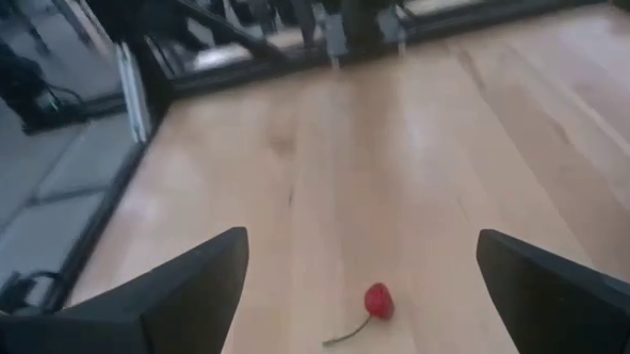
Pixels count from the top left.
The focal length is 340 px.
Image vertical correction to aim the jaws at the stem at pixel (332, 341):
down
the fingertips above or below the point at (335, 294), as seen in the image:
above
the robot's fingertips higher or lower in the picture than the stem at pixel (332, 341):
higher
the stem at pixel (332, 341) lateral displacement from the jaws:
0.013 metres to the left
